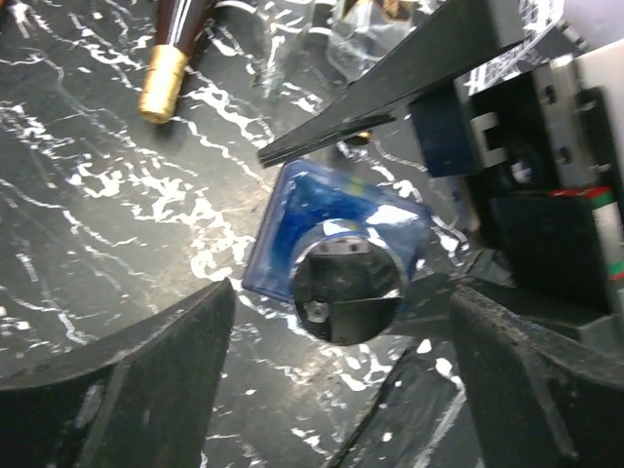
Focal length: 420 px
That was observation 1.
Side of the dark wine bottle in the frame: left.
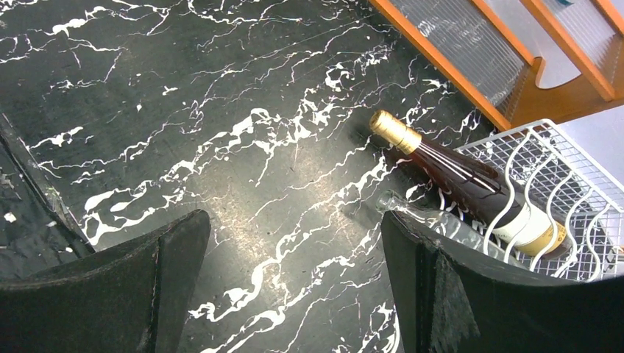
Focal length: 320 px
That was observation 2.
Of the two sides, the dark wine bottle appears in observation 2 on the right.
